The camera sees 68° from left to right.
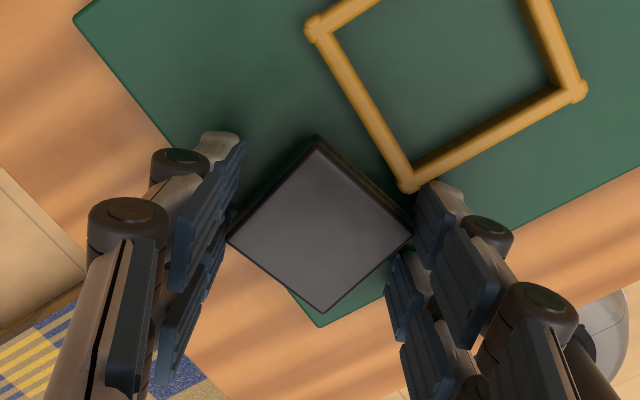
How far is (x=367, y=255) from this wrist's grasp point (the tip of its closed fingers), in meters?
0.017

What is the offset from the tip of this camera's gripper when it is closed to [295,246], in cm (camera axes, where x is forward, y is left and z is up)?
(0.5, 0.8, 0.0)

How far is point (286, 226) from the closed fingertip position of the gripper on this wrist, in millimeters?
12

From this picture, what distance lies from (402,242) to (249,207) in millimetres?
51

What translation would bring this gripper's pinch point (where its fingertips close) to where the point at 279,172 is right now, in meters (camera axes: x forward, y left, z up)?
(0.004, 0.013, 0.024)

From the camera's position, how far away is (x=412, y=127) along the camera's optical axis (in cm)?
15.6

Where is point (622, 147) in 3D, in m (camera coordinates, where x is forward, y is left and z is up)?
(0.159, -0.102, 0.018)

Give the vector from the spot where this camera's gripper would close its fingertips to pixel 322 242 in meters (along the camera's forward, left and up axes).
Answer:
(0.004, -0.001, 0.001)

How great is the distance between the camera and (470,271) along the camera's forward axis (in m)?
0.111

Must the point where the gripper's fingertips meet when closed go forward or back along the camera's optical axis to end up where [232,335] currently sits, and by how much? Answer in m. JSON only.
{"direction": "forward", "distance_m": 0.053}

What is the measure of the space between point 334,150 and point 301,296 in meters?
0.051

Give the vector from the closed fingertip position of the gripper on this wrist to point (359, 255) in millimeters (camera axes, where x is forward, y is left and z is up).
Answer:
(6, -13, -3)

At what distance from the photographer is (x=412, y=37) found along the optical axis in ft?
0.472

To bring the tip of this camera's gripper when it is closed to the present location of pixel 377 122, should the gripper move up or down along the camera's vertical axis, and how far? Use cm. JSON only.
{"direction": "up", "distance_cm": 3.9}

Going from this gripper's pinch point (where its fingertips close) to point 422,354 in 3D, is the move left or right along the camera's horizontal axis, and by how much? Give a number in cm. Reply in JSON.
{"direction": "right", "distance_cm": 2.8}

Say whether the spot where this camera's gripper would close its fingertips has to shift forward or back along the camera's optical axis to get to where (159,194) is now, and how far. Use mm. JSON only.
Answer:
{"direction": "back", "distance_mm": 43}

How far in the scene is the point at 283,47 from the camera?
5.70 inches

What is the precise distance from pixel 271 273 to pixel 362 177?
0.144ft

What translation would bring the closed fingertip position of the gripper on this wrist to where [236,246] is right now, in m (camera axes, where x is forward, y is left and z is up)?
(0.005, 0.027, 0.000)

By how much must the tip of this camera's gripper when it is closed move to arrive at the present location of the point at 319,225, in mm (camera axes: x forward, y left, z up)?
(2, 0, 7)
